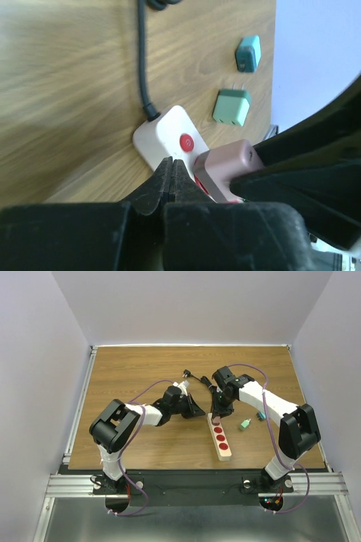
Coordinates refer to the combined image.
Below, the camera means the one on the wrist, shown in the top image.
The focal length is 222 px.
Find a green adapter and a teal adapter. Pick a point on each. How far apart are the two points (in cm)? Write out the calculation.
Green adapter: at (232, 108), depth: about 29.3 cm
Teal adapter: at (248, 53), depth: about 33.0 cm
Gap across the image: about 9.3 cm
Depth gap = 33.0 - 29.3 = 3.7 cm
Straight-line distance = sqrt(gap across the image^2 + depth gap^2) = sqrt(9.3^2 + 3.7^2) = 10.0 cm
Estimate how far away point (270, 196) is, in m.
0.149
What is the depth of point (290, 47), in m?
0.540
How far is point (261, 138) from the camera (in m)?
0.572
